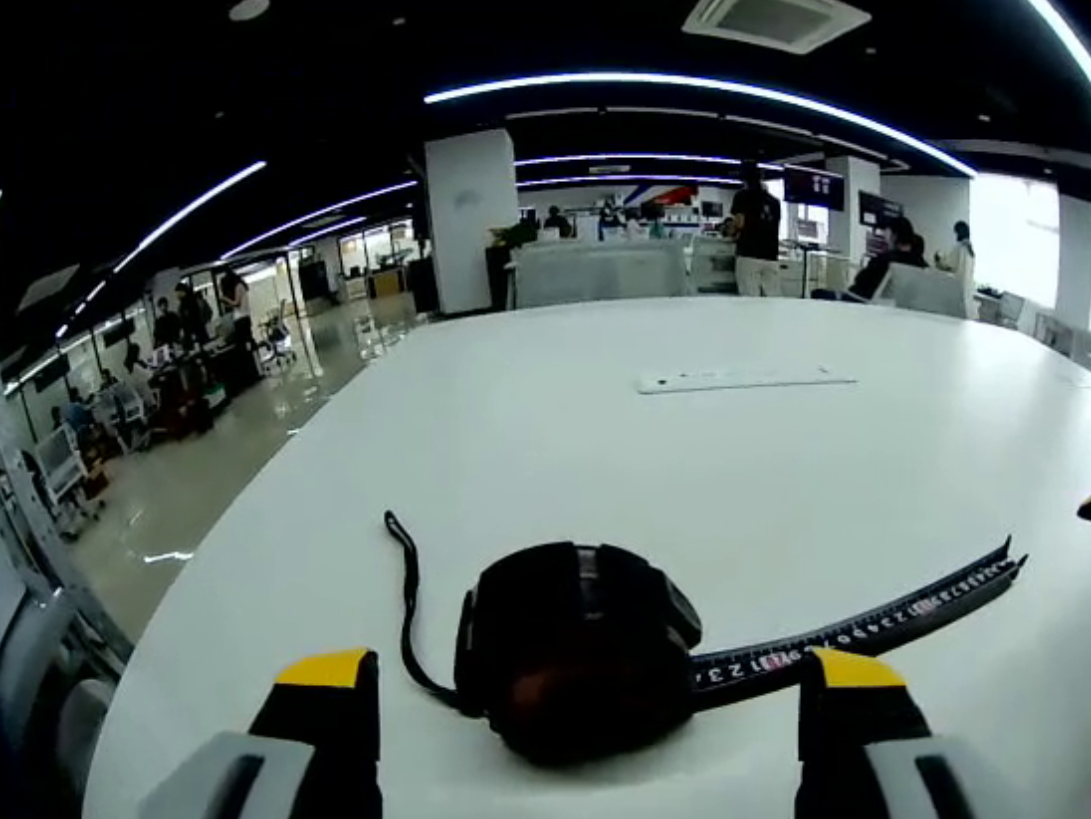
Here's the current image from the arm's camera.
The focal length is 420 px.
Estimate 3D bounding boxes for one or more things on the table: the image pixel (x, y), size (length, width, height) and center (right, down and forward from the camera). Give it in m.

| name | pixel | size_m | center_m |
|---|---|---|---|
| black tape measure | [568, 650] | [0.345, 0.049, 0.083] | [0.120, 0.081, 0.122] |

